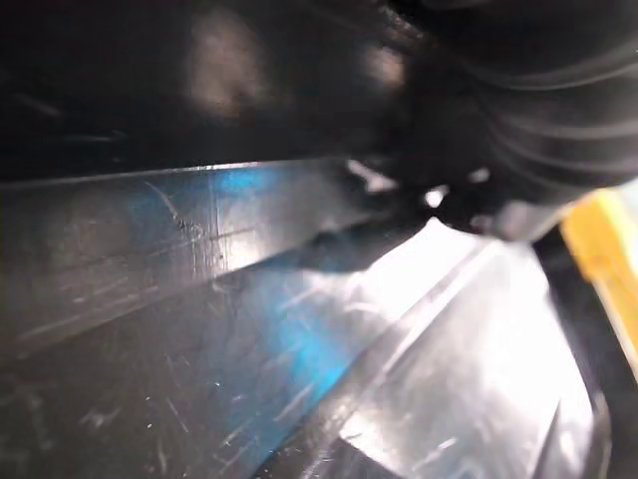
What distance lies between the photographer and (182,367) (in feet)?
0.157

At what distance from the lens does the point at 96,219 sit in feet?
0.156

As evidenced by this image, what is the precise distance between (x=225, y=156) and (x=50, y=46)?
0.032 meters

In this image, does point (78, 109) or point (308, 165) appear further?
point (308, 165)

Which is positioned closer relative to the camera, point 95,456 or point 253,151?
point 95,456

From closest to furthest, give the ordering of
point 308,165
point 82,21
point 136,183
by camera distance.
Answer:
point 82,21 < point 136,183 < point 308,165

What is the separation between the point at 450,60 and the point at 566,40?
0.018 m

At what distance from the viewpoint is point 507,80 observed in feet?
0.159

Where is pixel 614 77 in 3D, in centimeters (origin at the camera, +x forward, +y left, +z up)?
(5.4, -5.2, 3.1)

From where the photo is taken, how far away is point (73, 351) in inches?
1.60

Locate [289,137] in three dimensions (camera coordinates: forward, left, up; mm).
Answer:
(65, 9, 25)

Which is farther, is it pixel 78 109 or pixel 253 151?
pixel 253 151

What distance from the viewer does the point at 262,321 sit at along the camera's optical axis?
0.199 feet

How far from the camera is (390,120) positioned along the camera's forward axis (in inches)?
3.02

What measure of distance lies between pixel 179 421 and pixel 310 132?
2.31 inches

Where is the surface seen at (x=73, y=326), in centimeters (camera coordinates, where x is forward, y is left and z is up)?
(4.2, 3.5, -1.1)

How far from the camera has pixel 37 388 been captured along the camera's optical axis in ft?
0.123

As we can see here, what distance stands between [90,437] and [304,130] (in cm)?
6.2

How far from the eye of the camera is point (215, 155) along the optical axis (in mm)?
61

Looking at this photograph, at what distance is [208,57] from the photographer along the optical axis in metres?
0.042

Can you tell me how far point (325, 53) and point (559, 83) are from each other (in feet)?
0.119

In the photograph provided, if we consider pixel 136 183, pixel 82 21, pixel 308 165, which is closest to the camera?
pixel 82 21
